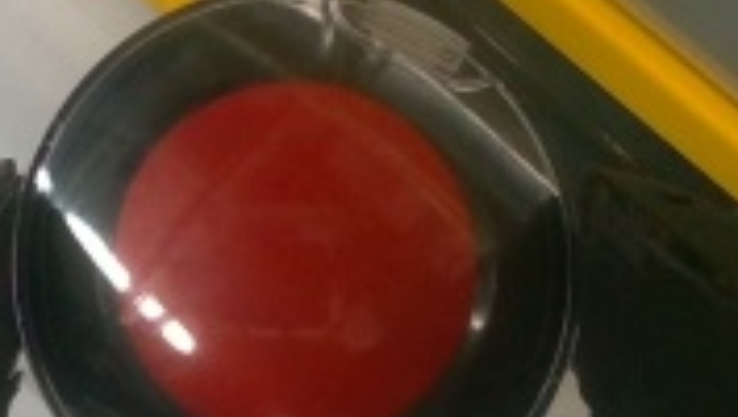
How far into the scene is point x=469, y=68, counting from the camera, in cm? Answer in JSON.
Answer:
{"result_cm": 8.9}
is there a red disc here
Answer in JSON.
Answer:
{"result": true}
